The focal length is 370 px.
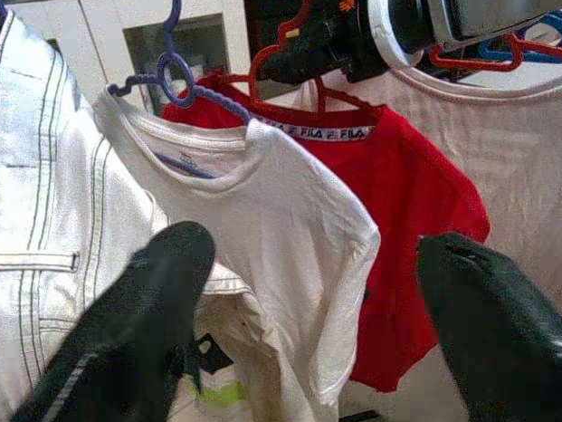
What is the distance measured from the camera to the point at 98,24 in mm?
722

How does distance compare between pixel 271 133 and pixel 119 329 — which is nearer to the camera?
pixel 119 329

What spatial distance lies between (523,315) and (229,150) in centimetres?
25.2

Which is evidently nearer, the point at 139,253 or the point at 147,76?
the point at 139,253

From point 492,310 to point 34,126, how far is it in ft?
0.814

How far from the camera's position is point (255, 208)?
12.11 inches

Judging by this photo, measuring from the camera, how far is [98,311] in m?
0.064

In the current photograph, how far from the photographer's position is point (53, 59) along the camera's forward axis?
0.228 m

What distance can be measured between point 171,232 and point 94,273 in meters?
0.138

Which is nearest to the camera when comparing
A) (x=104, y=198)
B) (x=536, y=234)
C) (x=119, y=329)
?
(x=119, y=329)

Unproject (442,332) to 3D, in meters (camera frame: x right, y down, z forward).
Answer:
(0.039, 0.030, 0.089)

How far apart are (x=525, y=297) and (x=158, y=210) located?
6.90 inches

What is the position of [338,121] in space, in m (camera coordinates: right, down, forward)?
(0.049, -0.075, 0.312)

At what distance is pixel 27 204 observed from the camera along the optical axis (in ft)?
0.695

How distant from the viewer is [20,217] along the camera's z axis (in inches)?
8.24

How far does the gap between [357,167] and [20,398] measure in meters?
0.288

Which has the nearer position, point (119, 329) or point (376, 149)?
point (119, 329)

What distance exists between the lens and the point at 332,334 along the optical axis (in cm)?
31.3

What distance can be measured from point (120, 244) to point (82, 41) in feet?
2.282

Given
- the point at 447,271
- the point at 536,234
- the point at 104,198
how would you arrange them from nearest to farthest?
the point at 447,271, the point at 104,198, the point at 536,234

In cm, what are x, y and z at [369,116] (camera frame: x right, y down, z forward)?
(7.2, -7.7, 29.8)

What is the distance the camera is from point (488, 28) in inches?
7.67

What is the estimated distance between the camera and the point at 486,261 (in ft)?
0.246
